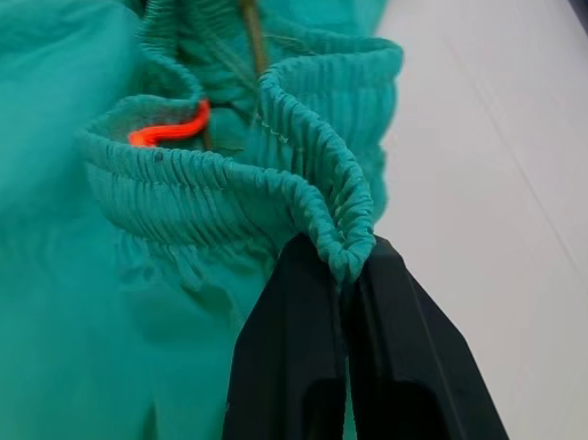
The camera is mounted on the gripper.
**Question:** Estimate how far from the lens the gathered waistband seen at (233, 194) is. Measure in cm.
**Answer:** ~9.8 cm

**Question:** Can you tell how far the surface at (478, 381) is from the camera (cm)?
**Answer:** ~6.4 cm

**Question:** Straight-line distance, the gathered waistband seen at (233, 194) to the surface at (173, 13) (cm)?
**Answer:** ~10.3 cm

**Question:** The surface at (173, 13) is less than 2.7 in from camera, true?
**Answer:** no

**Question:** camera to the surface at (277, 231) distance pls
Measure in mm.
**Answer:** ~98 mm

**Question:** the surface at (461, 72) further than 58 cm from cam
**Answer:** no

